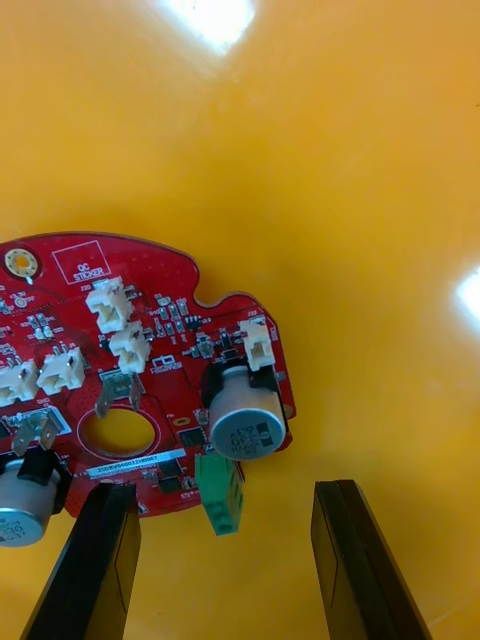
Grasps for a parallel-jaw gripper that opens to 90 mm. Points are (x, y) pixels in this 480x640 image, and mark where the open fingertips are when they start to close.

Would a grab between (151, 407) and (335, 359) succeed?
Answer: Yes

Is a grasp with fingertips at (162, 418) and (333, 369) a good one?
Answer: Yes

